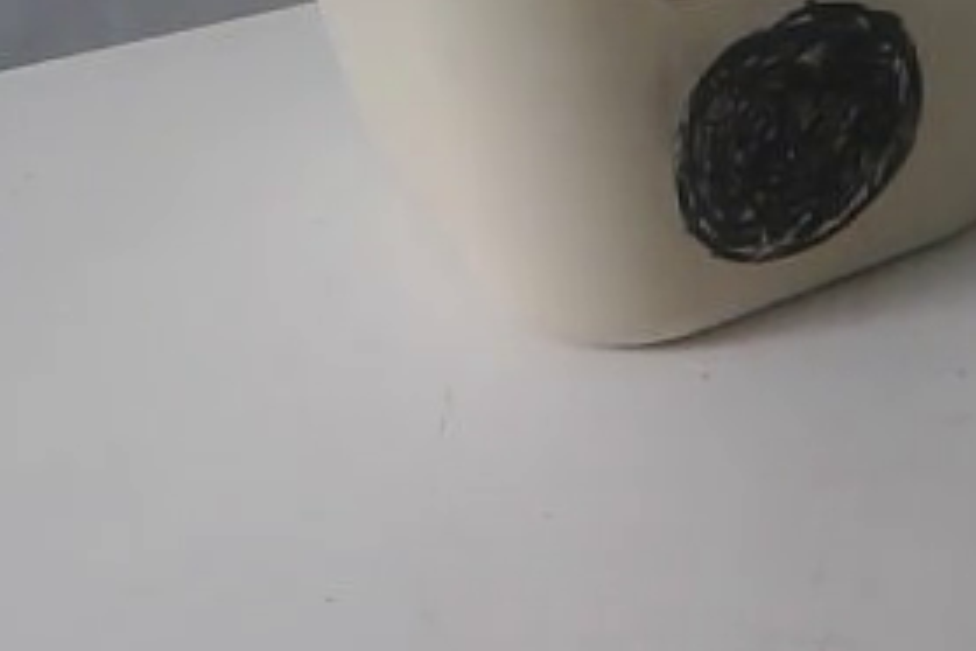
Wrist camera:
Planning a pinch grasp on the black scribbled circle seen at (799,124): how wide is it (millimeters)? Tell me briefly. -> About 69 mm.
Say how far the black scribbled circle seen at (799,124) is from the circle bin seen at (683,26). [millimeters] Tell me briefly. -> Around 46 mm.
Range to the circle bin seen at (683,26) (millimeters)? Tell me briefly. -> Estimated at 399 mm.
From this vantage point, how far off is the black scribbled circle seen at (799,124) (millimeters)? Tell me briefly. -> Approximately 430 mm.
